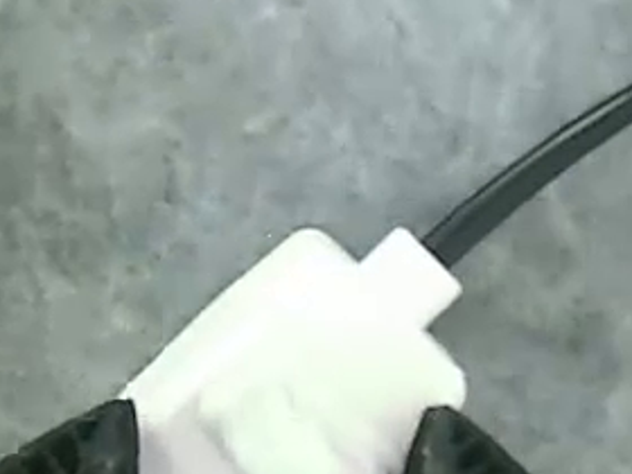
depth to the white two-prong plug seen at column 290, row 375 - 12 centimeters.
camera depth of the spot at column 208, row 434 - 12 centimeters.
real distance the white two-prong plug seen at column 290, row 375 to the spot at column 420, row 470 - 2 centimeters.
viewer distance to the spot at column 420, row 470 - 12 centimeters.
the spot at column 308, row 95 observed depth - 13 centimeters.
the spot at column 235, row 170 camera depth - 13 centimeters.
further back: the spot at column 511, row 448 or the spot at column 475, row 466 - The spot at column 511, row 448.
